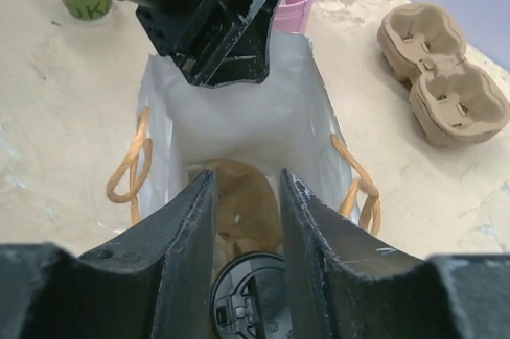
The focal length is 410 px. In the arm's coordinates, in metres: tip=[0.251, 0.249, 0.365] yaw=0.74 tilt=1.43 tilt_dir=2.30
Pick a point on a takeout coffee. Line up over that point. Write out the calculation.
Takeout coffee: at (253, 309)
Where the gripper would land: (234, 287)
Error right in the picture ≈ 0.014 m
Error up in the picture ≈ -0.016 m
Picture right, in the arm's axes = (cos(yaw), sin(yaw)) = (cos(0.74), sin(0.74)) = (0.738, 0.674)
Picture up, in the arm's axes = (-sin(yaw), cos(yaw)) = (-0.674, 0.738)
Move = error right × picture right + error up × picture up = 0.014 × (0.738, 0.674) + (-0.016) × (-0.674, 0.738) = (0.021, -0.002) m
New position = tip + move = (0.251, 0.249) + (0.021, -0.002) = (0.272, 0.247) m
Length of the move = √(0.021² + (-0.002)²) = 0.021 m
Already lined up (within 0.02 m)? 0.021 ≥ 0.02, so no
